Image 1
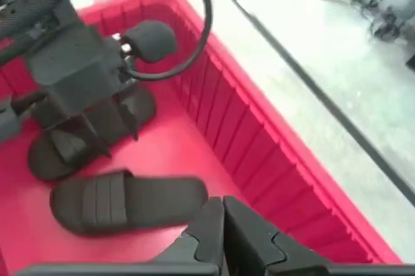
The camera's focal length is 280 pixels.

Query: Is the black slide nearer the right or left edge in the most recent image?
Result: left
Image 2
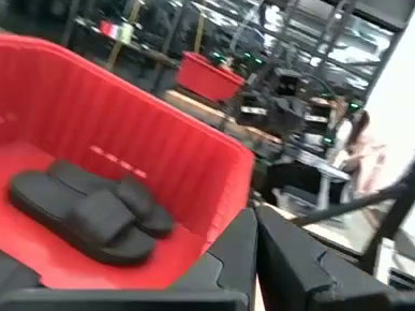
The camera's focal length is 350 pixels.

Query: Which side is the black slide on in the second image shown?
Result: left
